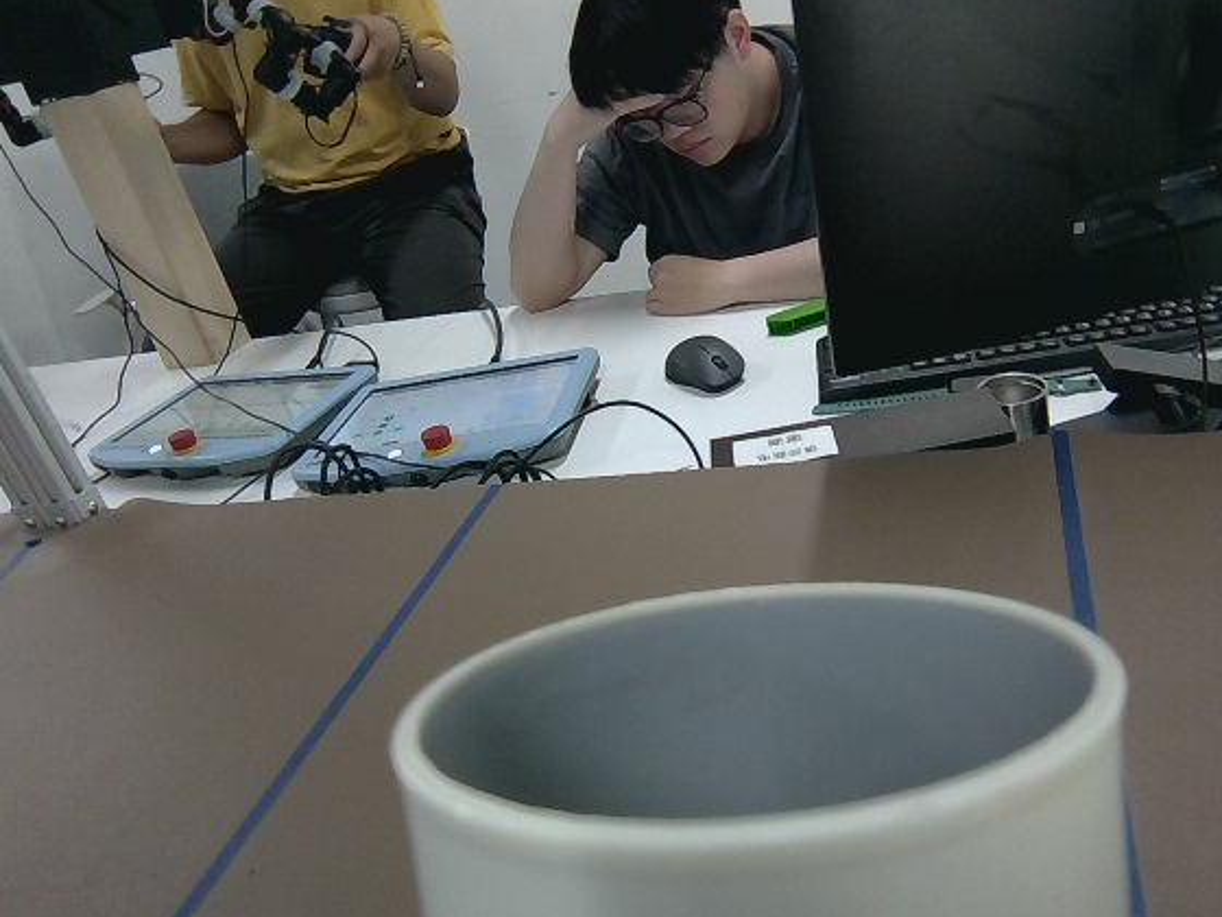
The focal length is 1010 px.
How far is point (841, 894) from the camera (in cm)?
9.2
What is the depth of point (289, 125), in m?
1.796
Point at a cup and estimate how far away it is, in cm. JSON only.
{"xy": [793, 789], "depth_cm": 15.4}
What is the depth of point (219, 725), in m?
0.571
